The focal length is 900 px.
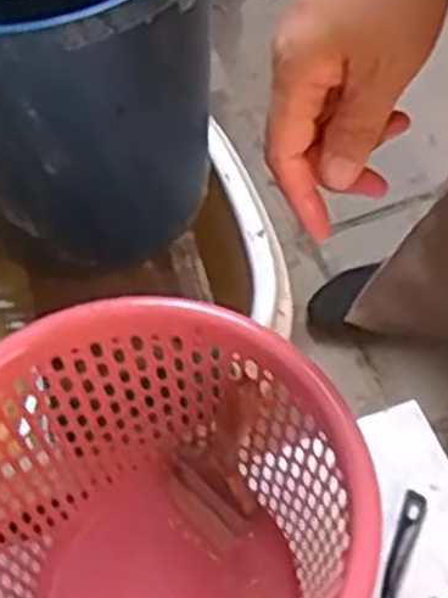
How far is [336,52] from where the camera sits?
0.393 metres

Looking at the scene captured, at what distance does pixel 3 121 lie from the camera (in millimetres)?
535

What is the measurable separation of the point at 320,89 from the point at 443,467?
37.9 cm

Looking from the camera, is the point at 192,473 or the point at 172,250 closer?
the point at 192,473

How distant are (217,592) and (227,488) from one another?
9.4cm

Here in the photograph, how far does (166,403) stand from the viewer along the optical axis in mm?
579

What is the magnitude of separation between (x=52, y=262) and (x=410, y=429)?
0.302 m

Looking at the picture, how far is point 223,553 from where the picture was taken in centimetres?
64.7

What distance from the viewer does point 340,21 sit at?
390mm

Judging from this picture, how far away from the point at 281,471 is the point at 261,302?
182 mm

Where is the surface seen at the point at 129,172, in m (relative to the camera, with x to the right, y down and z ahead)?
(-0.065, -0.088, 0.636)

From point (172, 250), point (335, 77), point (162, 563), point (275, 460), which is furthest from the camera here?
point (172, 250)

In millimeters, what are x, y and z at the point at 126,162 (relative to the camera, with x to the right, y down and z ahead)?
(-66, -93, 624)

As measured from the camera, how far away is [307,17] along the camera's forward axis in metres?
0.393

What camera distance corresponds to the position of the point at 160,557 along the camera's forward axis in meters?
0.650

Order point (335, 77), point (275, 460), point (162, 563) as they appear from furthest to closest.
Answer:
point (162, 563), point (275, 460), point (335, 77)

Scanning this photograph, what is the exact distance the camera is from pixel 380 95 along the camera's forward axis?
399 mm

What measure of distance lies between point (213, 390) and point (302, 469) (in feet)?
0.239

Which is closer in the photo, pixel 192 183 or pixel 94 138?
pixel 94 138

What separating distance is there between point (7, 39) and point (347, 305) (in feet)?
2.407

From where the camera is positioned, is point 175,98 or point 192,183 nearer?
point 175,98

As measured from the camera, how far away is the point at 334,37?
1.282 ft

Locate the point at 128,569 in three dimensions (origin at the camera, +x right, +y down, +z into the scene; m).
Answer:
(-0.068, 0.194, 0.645)
